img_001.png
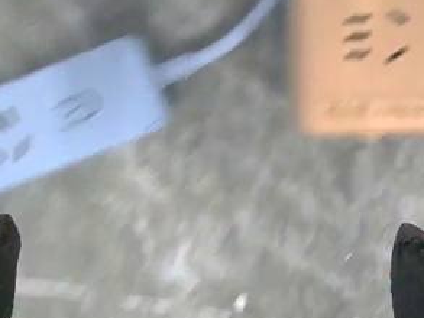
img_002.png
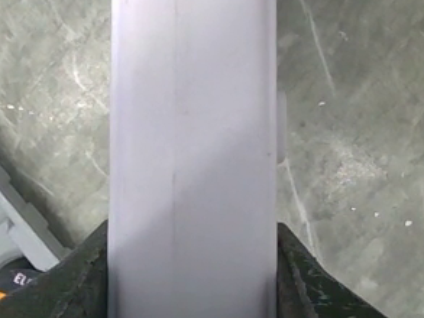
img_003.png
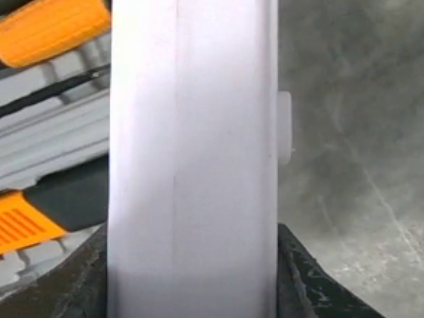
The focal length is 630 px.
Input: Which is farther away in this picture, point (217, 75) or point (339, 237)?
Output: Point (339, 237).
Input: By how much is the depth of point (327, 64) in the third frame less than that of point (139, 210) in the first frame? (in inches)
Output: 3.3 in.
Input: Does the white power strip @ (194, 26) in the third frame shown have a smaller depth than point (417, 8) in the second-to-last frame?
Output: Yes.
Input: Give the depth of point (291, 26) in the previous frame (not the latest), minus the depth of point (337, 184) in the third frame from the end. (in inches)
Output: -2.2 in.
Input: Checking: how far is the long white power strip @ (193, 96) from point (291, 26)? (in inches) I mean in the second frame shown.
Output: Approximately 6.3 in.
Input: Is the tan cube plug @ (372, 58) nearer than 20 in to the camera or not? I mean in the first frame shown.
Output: Yes.
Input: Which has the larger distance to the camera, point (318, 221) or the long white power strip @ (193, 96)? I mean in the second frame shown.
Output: Point (318, 221).
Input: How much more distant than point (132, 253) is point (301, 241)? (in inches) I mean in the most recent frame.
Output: Approximately 5.8 in.
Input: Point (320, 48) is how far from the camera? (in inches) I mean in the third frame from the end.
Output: Approximately 8.9 in.
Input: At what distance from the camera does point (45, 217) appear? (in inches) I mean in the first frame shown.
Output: Approximately 12.6 in.
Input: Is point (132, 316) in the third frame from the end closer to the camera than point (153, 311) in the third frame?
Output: No.
